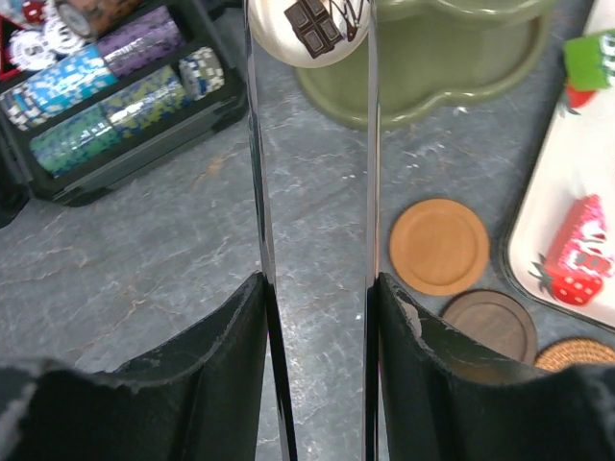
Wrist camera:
Q1. Estimate how far point [514, 215] lies from point [62, 191] in the physical scene. Report lengths in millimeters. Use a full sentence.
A1. Point [62, 191] and point [514, 215] are 397 millimeters apart.

Q2. Estimate the distance from the camera to point [372, 306]. Report lengths in millimeters. Use a full sentence.
A2. The camera sees point [372, 306] at a depth of 139 millimeters.

Q3. What's the z-distance of point [62, 191] from the camera in millimeters? Use a full sentence.
A3. The distance from the camera to point [62, 191] is 366 millimeters.

Q4. Which is the more faraway one, point [323, 54] or point [142, 424]? Use a full sentence.
A4. Of point [323, 54] and point [142, 424], the more remote from the camera is point [323, 54].

Q5. How far back from the lens is point [130, 217] in millimeters? Use a full sentence.
A5. As far as I can tell, point [130, 217] is 412 millimeters from the camera.

Q6. Is point [411, 178] less than 790 millimeters away from where the picture was taken?
A6. yep

Q7. Check whether the distance from the camera to point [514, 215] is below 270 millimeters.
A7. nope

